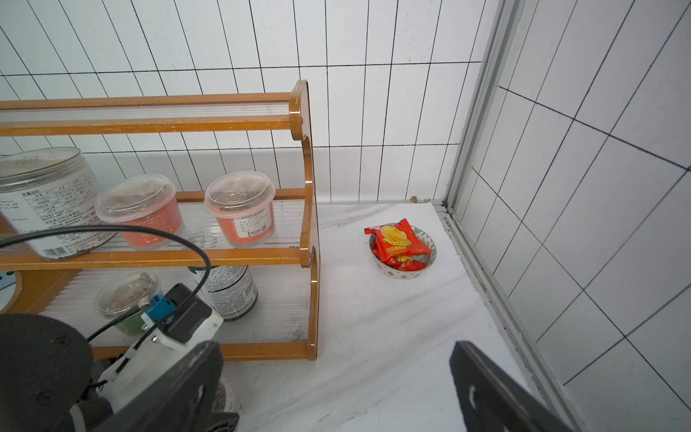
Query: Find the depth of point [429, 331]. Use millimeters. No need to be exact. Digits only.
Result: 378
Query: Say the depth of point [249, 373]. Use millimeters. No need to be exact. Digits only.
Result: 334
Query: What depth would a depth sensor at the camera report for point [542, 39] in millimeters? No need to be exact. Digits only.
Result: 369
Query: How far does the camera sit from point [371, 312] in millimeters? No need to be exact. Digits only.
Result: 403
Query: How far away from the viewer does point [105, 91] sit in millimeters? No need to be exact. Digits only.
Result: 512
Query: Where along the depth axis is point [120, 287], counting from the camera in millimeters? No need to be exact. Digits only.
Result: 351
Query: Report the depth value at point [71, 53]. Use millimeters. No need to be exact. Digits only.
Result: 472
